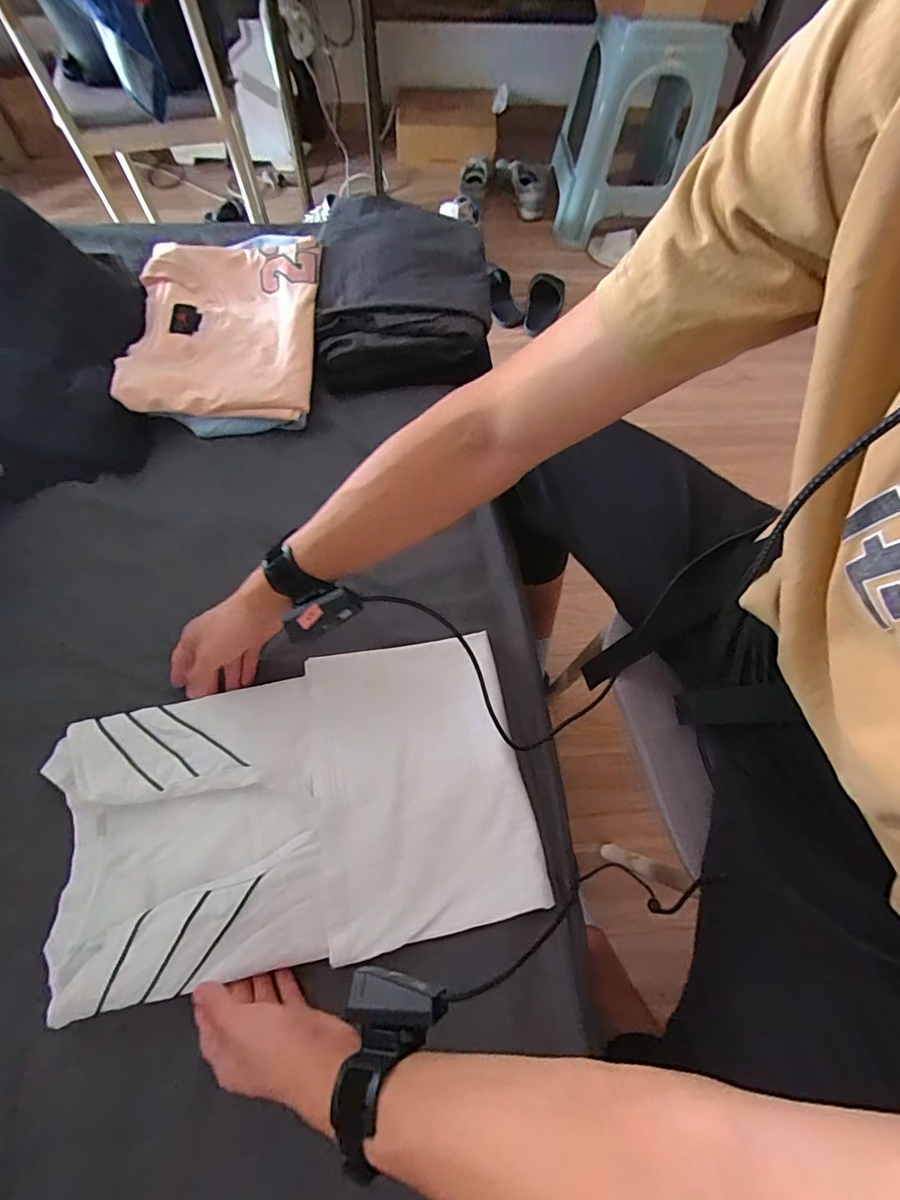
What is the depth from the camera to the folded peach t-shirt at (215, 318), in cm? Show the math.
Opposite edges: (115, 362), (314, 362)
Physical size across the line of sight ≈ 29.5 cm
Size in the image = 314 − 115 = 199 px
Focal length ≈ 480 px
Depth = focal length × physical size ÷ size in the image = 480 × 29.5 ÷ 199 = 71.2 cm
